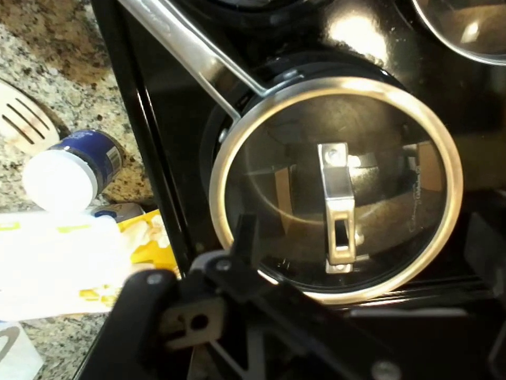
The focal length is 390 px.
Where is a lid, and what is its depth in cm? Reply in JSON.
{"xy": [57, 178], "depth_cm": 37.0}
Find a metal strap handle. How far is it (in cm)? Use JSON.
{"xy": [205, 61], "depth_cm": 24.9}
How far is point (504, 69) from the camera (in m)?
0.370
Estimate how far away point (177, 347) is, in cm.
10.9
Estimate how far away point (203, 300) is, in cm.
11.0
